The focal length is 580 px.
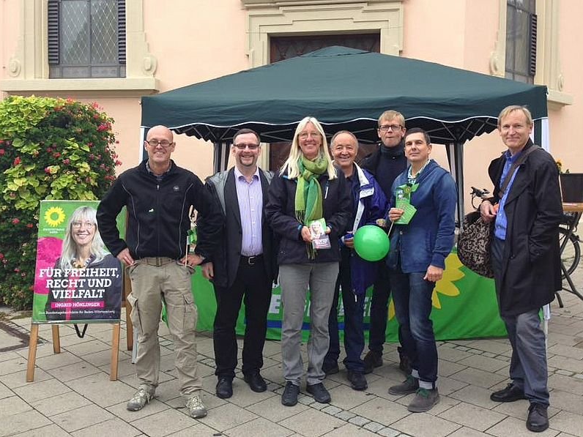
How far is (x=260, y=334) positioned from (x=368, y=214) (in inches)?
44.2

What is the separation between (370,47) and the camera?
8.43 meters

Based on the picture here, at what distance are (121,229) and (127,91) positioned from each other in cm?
459

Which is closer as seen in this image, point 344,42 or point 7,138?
point 7,138

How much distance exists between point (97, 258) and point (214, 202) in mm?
1271

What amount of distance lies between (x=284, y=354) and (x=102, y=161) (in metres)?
3.57

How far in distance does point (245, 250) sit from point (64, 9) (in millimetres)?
7068

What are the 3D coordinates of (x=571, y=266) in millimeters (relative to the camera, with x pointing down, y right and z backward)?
(613, 3550, -7340)

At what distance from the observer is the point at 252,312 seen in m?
3.96

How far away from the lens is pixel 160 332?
17.5ft

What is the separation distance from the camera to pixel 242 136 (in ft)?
12.3

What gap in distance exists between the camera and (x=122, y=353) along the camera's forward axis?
4.78 m

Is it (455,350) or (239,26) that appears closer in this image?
(455,350)

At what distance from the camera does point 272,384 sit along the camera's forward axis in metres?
4.12

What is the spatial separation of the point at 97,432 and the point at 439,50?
21.4ft

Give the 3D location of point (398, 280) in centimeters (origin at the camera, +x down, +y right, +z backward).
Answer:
(41, 70, -382)

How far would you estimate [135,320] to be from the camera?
12.1 feet

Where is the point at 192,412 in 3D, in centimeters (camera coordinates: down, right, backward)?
(119, -61, -355)

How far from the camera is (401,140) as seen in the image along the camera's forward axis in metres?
4.28

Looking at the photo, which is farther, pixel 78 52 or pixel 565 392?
pixel 78 52

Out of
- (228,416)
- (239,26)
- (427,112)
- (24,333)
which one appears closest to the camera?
(228,416)

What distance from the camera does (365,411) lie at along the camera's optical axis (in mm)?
3641

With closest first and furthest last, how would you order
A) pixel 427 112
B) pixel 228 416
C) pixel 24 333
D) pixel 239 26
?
pixel 228 416, pixel 427 112, pixel 24 333, pixel 239 26
